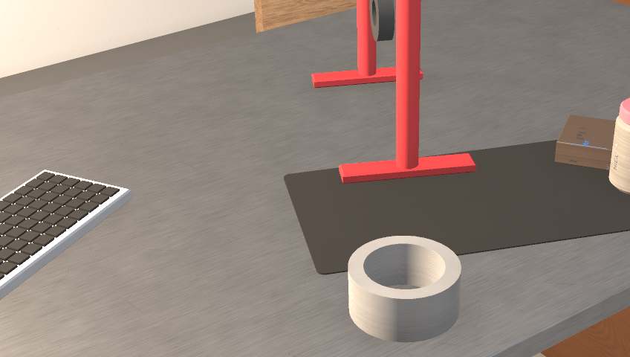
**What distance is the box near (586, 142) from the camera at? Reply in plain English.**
Along the camera's viewing axis, the box near (586, 142) is 112.8 centimeters out.

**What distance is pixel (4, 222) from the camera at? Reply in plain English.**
Along the camera's viewing axis, pixel (4, 222) is 104.1 centimeters out.

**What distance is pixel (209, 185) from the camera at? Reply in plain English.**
Along the camera's viewing axis, pixel (209, 185) is 113.1 centimeters out.

